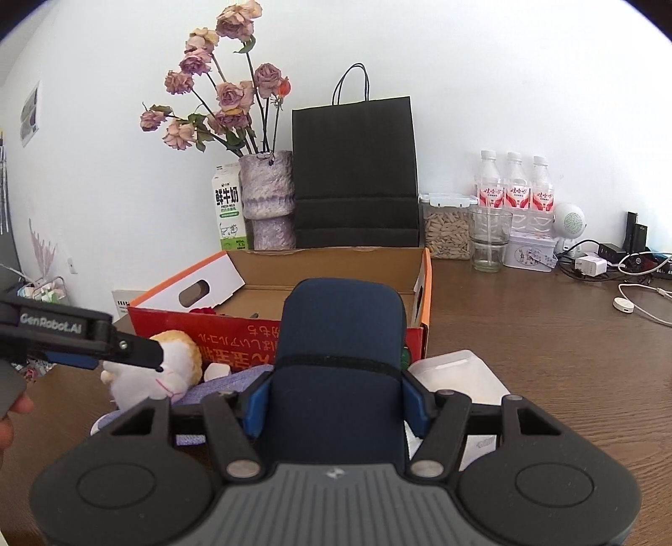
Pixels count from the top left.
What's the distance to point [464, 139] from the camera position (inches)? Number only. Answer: 22.7
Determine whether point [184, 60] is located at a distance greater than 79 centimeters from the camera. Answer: no
